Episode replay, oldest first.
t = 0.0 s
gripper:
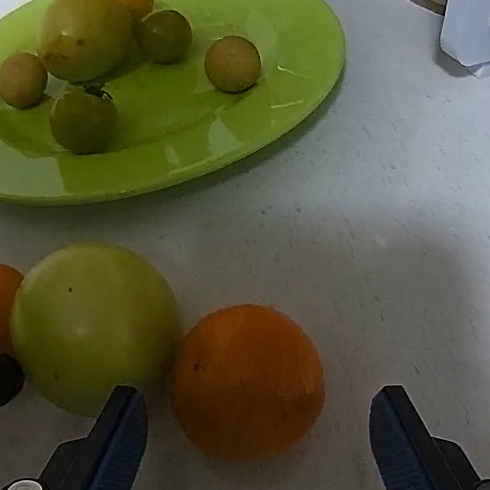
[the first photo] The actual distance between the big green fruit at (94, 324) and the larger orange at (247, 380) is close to 4 cm.
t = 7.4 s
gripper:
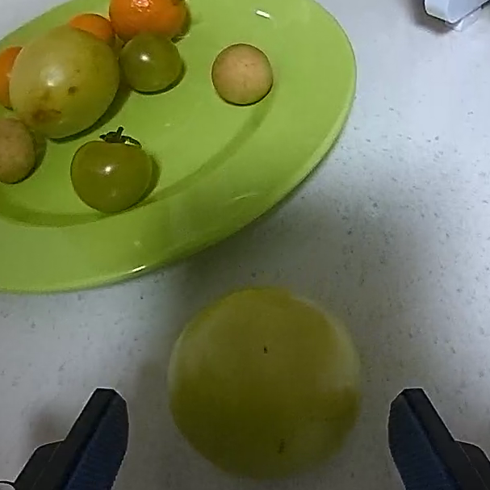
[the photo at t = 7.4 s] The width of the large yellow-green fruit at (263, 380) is 5 cm.
